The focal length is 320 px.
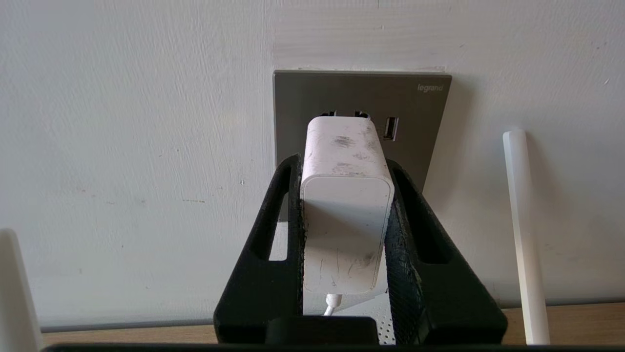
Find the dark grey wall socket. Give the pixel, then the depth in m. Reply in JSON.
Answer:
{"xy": [361, 93], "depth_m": 0.154}

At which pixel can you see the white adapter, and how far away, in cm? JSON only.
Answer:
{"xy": [346, 210], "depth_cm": 10.3}

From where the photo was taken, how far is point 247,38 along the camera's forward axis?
0.145m

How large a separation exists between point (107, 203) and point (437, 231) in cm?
19.0

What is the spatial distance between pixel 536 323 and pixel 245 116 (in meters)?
0.179

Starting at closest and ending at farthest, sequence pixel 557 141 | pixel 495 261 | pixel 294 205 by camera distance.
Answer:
pixel 294 205 → pixel 557 141 → pixel 495 261

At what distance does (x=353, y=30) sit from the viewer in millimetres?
145

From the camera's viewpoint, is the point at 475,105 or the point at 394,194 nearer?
the point at 394,194

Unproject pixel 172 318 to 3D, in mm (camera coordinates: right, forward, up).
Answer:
(-111, 251, -110)

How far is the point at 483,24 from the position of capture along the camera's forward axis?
146 mm

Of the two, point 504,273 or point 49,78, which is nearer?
point 49,78

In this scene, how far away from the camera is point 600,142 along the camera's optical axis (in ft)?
0.599

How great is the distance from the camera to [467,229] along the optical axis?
21.3 centimetres

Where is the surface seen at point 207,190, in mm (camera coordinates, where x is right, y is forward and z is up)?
(-62, 189, -6)

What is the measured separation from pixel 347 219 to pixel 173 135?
0.113 metres

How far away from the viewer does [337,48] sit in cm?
14.9

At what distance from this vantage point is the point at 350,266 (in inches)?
4.56

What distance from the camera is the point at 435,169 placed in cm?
18.6

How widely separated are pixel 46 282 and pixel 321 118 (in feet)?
0.773
